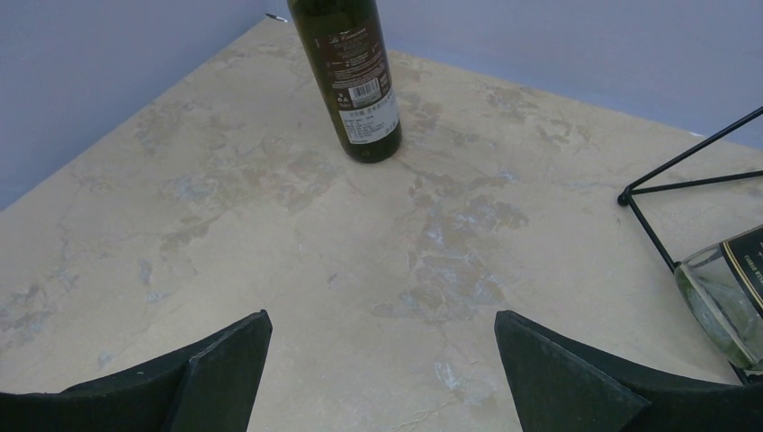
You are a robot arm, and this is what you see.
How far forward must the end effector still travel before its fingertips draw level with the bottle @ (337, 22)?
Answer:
0.262 m.
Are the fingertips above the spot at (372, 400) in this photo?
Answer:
Yes.
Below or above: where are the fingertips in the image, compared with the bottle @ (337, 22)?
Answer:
Below.
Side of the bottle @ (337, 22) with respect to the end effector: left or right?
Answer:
Left.
